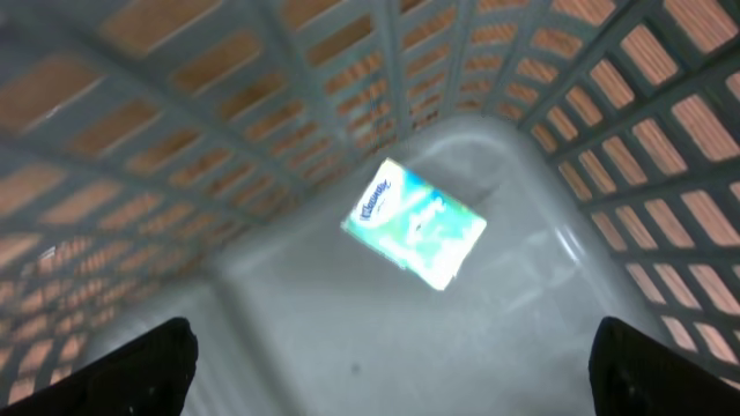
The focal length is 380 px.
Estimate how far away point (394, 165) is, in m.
0.234
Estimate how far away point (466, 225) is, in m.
0.224
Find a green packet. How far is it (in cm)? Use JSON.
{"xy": [409, 221], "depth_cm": 22.7}
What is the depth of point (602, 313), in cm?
23.9
